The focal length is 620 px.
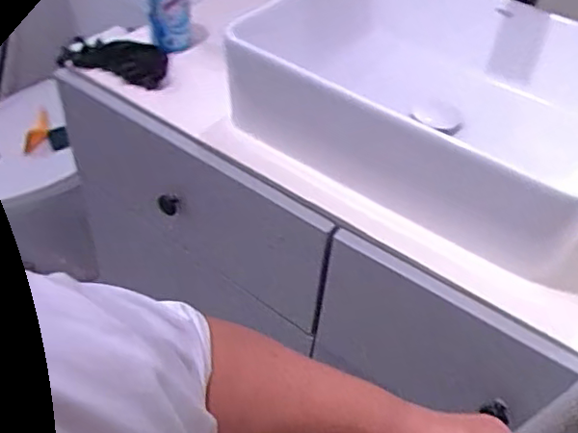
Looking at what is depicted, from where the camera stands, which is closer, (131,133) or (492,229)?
(492,229)

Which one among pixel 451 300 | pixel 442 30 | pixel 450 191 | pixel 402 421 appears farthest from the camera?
pixel 442 30

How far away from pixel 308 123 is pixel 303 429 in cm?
46.2

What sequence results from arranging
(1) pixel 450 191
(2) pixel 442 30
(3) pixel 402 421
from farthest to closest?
(2) pixel 442 30, (1) pixel 450 191, (3) pixel 402 421

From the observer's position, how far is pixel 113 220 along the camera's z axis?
3.283 ft

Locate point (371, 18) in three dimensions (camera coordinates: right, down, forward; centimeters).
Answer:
(13.8, -33.1, 103.4)

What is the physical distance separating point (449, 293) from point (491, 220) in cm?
14.0

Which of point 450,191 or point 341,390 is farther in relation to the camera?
point 450,191

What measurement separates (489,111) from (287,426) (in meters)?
0.72

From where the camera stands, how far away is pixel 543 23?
873 mm

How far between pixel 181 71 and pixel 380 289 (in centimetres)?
45.8

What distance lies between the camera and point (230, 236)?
0.85 m

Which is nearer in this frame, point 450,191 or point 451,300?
point 451,300

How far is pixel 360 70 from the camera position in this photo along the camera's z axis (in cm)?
114.1

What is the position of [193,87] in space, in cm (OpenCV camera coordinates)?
(-14.1, -19.1, 91.0)

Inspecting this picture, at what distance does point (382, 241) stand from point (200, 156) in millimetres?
266

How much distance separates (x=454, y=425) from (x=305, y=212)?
358 millimetres

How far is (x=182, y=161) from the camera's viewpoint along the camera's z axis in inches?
32.84

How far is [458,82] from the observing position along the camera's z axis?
1.01 m

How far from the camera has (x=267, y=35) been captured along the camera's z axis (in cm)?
117.7

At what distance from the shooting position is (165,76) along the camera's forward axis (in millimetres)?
947

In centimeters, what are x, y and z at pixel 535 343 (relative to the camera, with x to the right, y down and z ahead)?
(25.5, 13.1, 63.9)

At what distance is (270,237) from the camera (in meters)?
0.80
